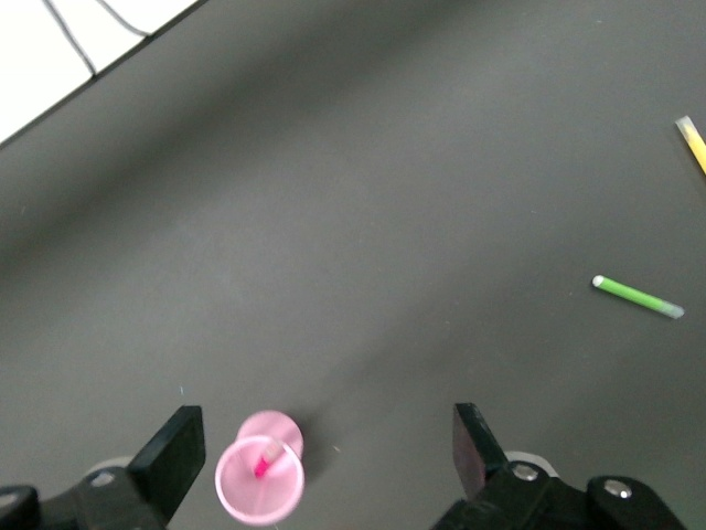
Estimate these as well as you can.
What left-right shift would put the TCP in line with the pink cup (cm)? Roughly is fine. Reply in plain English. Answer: Just about 10 centimeters to the left.
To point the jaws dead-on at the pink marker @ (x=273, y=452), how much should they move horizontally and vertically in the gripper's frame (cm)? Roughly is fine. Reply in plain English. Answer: Go 8 centimeters to the left and 16 centimeters down.
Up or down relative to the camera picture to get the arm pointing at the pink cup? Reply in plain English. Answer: Down in the wrist-cam view.
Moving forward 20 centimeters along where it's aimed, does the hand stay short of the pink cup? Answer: Yes.
